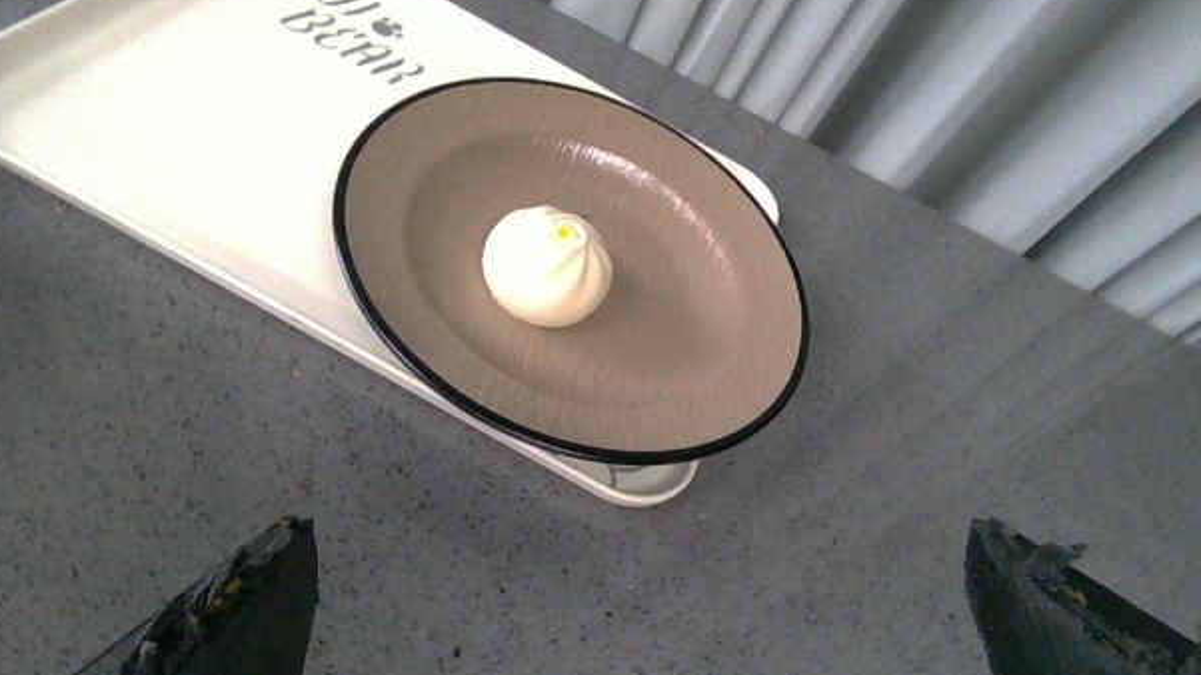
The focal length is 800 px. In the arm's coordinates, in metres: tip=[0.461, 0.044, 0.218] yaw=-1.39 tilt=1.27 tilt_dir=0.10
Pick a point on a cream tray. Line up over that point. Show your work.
Cream tray: pixel (144, 84)
Where the gripper would land: below the picture
Offset right in the picture ≈ -0.182 m
Offset up in the picture ≈ 0.318 m
Picture right, in the arm's axes = (cos(yaw), sin(yaw)) = (cos(-1.39), sin(-1.39)) = (0.180, -0.984)
Picture up, in the arm's axes = (-sin(yaw), cos(yaw)) = (0.984, 0.180)
Move = offset right × picture right + offset up × picture up = -0.182 × (0.180, -0.984) + 0.318 × (0.984, 0.180) = (0.280, 0.236) m
Goal = tip + move = (0.461, 0.044) + (0.280, 0.236) = (0.741, 0.280) m
Length of the move = √(0.280² + 0.236²) = 0.366 m
Lined up before the move (within 0.02 m)? 0.366 ≥ 0.02, so no
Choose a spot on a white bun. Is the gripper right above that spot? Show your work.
White bun: pixel (546, 266)
Where the gripper would land: below the picture
Offset right in the picture ≈ 0.021 m
Offset up in the picture ≈ 0.203 m
Picture right, in the arm's axes = (cos(yaw), sin(yaw)) = (cos(-1.39), sin(-1.39)) = (0.180, -0.984)
Picture up, in the arm's axes = (-sin(yaw), cos(yaw)) = (0.984, 0.180)
Move = offset right × picture right + offset up × picture up = 0.021 × (0.180, -0.984) + 0.203 × (0.984, 0.180) = (0.204, 0.016) m
Goal = tip + move = (0.461, 0.044) + (0.204, 0.016) = (0.665, 0.060) m
Length of the move = √(0.204² + 0.016²) = 0.205 m
Lined up (within 0.02 m)? 0.205 ≥ 0.02, so no
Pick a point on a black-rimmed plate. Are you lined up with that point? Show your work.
Black-rimmed plate: pixel (682, 356)
Where the gripper would land: below the picture
Offset right in the picture ≈ 0.093 m
Offset up in the picture ≈ 0.196 m
Picture right, in the arm's axes = (cos(yaw), sin(yaw)) = (cos(-1.39), sin(-1.39)) = (0.180, -0.984)
Picture up, in the arm's axes = (-sin(yaw), cos(yaw)) = (0.984, 0.180)
Move = offset right × picture right + offset up × picture up = 0.093 × (0.180, -0.984) + 0.196 × (0.984, 0.180) = (0.210, -0.056) m
Goal = tip + move = (0.461, 0.044) + (0.210, -0.056) = (0.671, -0.012) m
Length of the move = √(0.210² + (-0.056)²) = 0.217 m
Lined up (within 0.02 m)? 0.217 ≥ 0.02, so no
